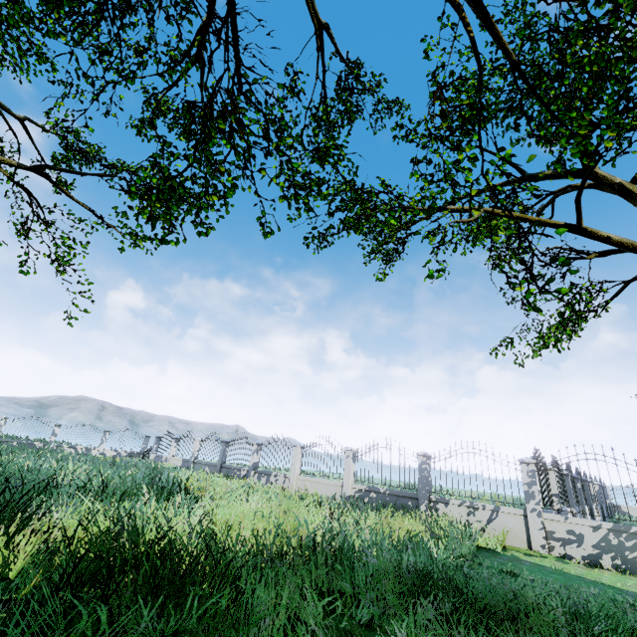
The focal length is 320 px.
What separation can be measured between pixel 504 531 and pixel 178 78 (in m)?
23.7

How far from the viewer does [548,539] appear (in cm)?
848

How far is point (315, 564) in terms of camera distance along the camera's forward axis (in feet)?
14.6

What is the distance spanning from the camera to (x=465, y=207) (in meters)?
18.1

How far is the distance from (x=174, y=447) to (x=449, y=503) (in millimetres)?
20284

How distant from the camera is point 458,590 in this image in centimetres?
442

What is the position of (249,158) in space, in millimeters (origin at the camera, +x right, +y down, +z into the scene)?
(-2090, -4828, 9625)

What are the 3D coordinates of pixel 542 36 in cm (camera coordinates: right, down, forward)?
(1221, -1535, 1733)

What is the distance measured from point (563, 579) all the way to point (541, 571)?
457 mm

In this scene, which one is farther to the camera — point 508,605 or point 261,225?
point 261,225

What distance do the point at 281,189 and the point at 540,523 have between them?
40.3 feet

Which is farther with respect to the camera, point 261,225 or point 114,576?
point 261,225

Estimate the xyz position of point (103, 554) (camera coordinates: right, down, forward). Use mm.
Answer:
(-2661, 2919, 3934)

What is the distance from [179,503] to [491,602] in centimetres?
665

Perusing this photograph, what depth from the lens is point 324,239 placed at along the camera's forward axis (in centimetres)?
2108

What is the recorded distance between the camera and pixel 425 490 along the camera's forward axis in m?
10.9

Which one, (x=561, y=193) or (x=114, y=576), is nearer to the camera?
(x=114, y=576)

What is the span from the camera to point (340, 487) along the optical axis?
1319 centimetres

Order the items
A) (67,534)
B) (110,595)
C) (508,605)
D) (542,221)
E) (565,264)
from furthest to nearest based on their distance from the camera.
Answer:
(542,221), (565,264), (67,534), (508,605), (110,595)

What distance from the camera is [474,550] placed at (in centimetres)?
724

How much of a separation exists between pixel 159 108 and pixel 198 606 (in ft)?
85.1

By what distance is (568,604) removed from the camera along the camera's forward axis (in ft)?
15.0

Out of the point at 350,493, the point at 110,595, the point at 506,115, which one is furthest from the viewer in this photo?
the point at 350,493
